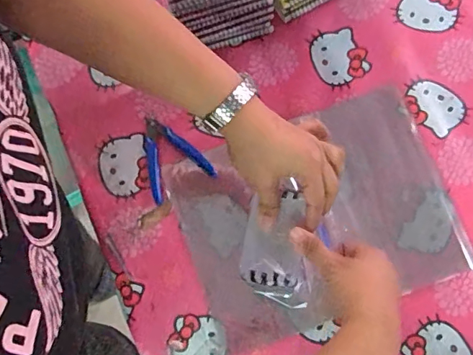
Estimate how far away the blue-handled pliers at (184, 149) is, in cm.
61.6
